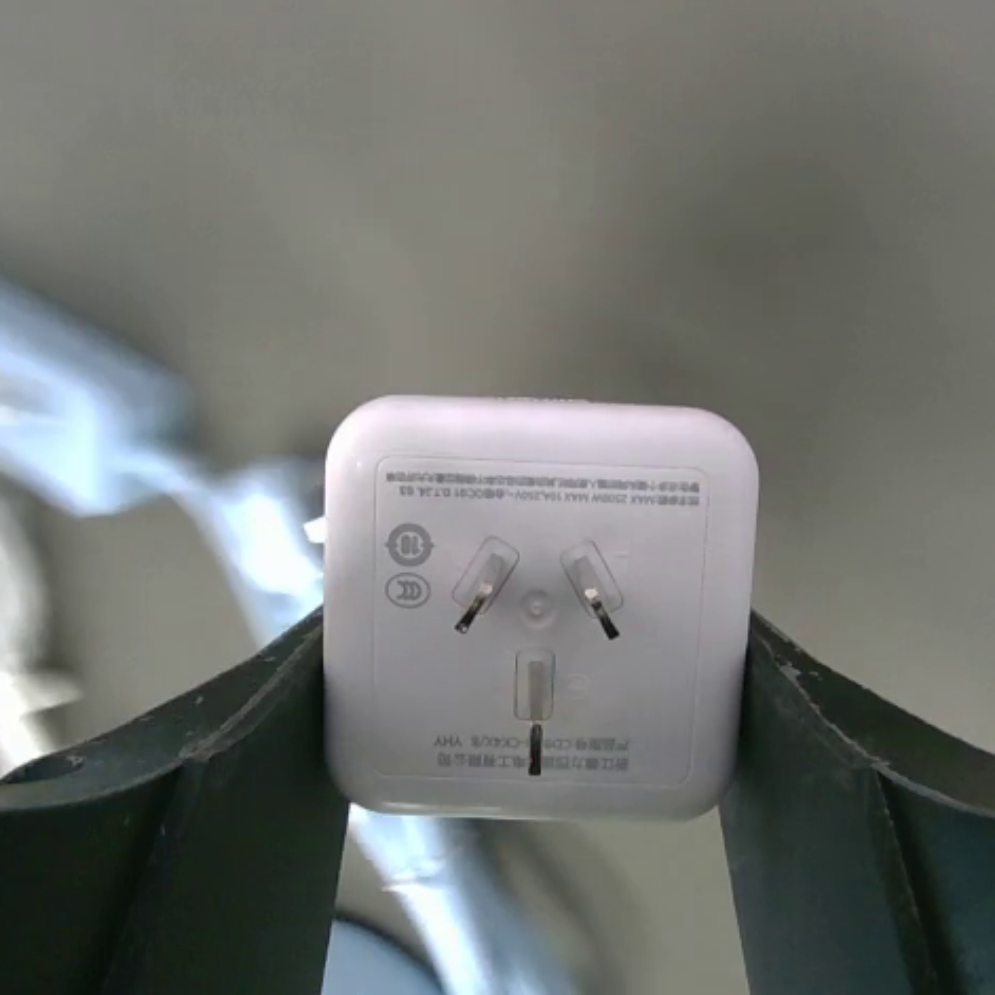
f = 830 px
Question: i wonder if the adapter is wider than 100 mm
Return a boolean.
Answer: false

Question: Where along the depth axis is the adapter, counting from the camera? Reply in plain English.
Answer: The distance between the lens and the adapter is 106 mm.

